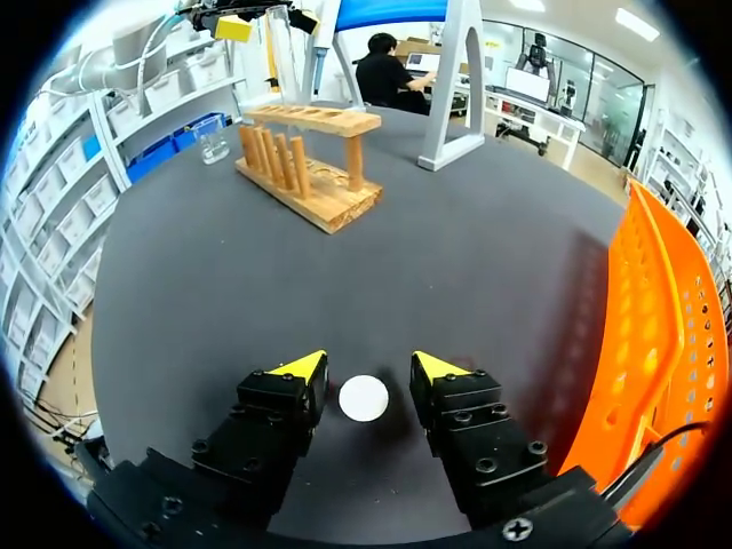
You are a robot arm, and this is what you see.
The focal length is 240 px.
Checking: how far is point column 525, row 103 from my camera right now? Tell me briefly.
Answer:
Around 1081 millimetres.
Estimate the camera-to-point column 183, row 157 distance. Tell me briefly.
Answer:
443 millimetres.
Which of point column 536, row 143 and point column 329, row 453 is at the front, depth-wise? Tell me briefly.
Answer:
Should be point column 329, row 453.
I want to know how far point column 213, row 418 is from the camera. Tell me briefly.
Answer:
Close to 104 millimetres.
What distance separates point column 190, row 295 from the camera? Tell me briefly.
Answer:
Somewhere near 164 millimetres.
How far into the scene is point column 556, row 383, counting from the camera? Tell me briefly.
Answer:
That's 107 millimetres.
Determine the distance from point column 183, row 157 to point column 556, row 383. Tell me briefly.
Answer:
Best guess: 787 millimetres.
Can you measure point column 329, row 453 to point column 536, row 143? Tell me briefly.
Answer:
Around 3255 millimetres, point to point.
